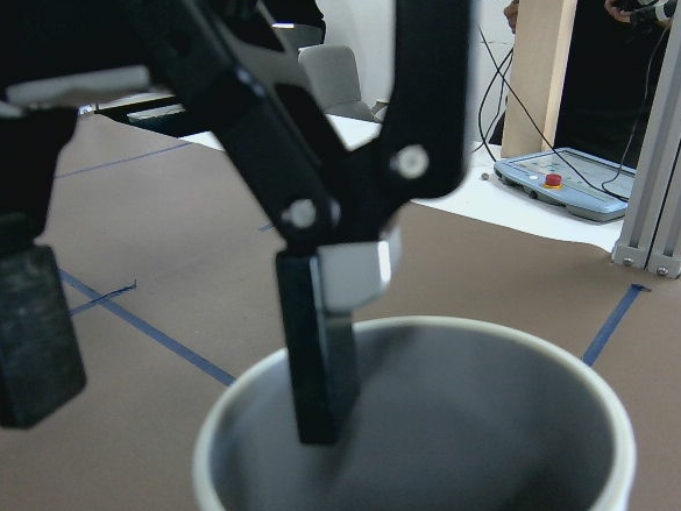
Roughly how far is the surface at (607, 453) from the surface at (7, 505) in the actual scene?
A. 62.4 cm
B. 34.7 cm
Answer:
B
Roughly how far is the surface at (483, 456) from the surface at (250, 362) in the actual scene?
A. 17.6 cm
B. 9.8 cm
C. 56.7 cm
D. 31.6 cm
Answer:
D
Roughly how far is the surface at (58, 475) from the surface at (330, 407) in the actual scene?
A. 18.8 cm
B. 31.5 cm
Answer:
B
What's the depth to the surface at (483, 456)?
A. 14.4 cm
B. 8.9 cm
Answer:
A
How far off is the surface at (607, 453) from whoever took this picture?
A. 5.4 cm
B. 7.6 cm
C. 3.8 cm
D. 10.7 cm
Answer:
D
